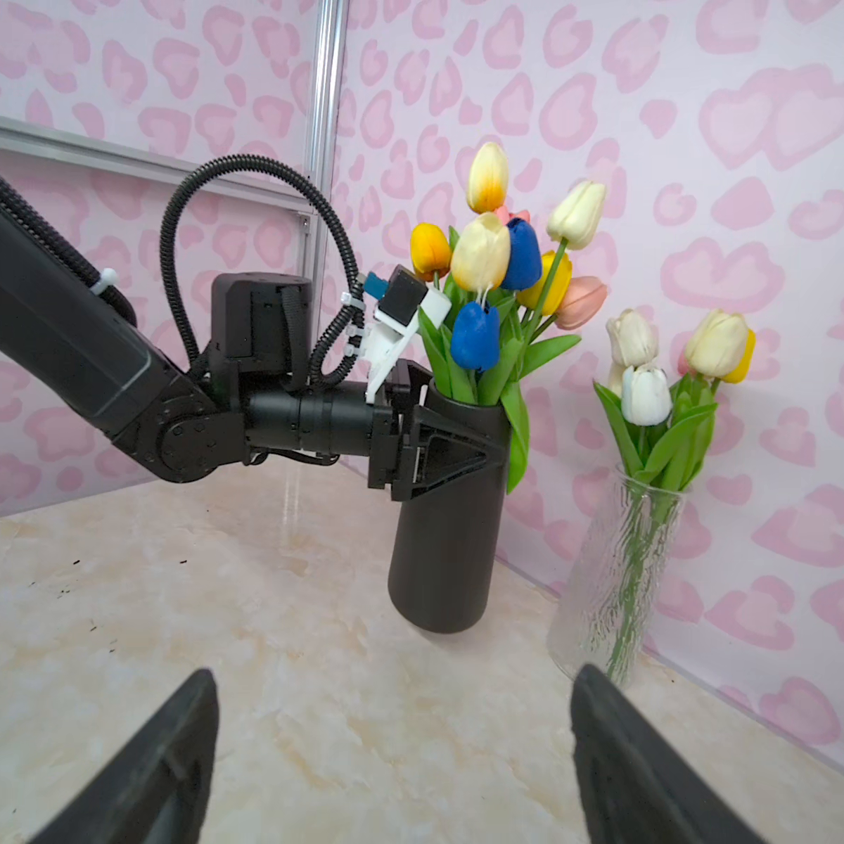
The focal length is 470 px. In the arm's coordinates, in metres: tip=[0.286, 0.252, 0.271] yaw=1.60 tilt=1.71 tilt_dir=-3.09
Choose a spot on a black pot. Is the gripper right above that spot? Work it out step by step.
Black pot: pixel (440, 554)
Going straight down, the gripper lands: below the picture
Error right in the picture ≈ 0.065 m
Error up in the picture ≈ 0.275 m
Picture right, in the arm's axes = (cos(yaw), sin(yaw)) = (cos(1.60), sin(1.60)) = (-0.029, 1.000)
Picture up, in the arm's axes = (-sin(yaw), cos(yaw)) = (-1.000, -0.029)
Move = error right × picture right + error up × picture up = 0.065 × (-0.029, 1.000) + 0.275 × (-1.000, -0.029) = (-0.277, 0.057) m
Goal = tip + move = (0.286, 0.252) + (-0.277, 0.057) = (0.009, 0.309) m
Distance to move = √((-0.277)² + 0.057²) = 0.283 m
Lined up (within 0.02 m)? 0.283 ≥ 0.02, so no
